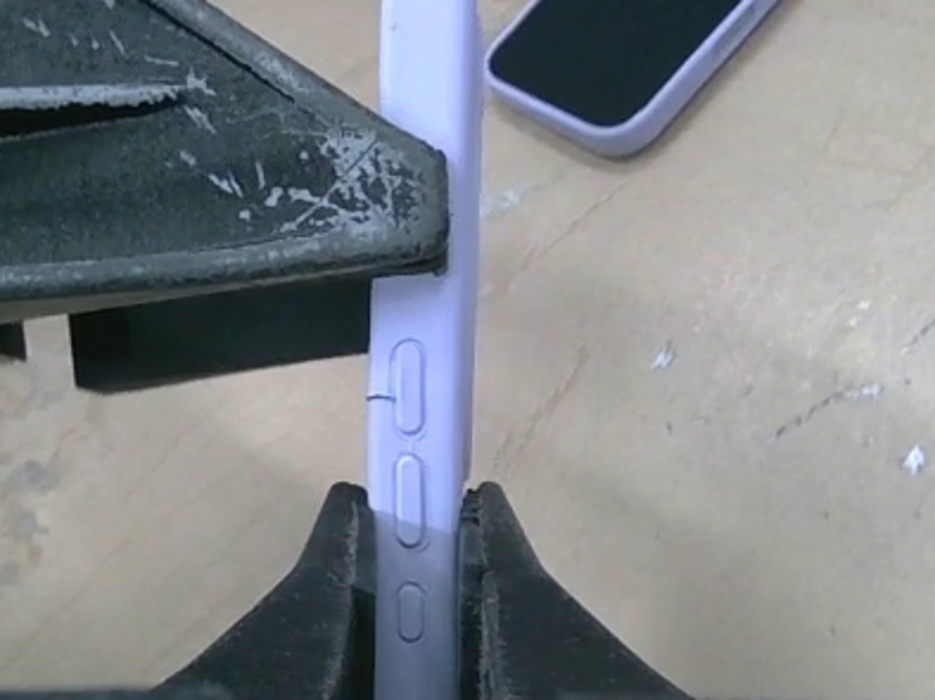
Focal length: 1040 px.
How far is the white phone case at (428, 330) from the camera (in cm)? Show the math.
True size: about 1.2 cm
Edges: (372, 328), (472, 332)
Size in the image = sqrt((472 - 372)^2 + (332 - 328)^2) = 100 px
Depth = focal length * true size / size in the image = 1040 * 1.2 / 100 = 12.5 cm
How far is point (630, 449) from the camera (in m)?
0.279
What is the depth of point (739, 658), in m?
0.242
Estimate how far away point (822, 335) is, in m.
0.268
